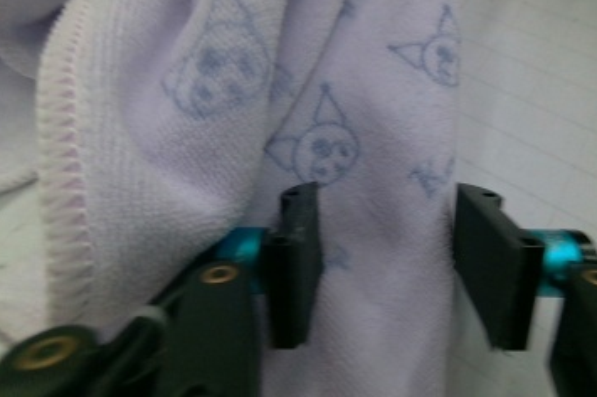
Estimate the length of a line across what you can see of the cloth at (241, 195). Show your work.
Real size: about 8.6 cm
Endpoints: (41, 195), (448, 195)
Apparent size = 448 - 41 = 407 px
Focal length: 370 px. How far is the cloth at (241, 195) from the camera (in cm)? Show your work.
Depth = focal length * real size / apparent size = 370 * 8.6 / 407 = 7.8 cm
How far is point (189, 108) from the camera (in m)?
0.076
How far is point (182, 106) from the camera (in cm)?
7.5
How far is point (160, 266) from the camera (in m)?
0.073
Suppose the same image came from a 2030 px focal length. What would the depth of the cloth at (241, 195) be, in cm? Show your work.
Depth = focal length * real size / apparent size = 2030 * 8.6 / 407 = 42.9 cm
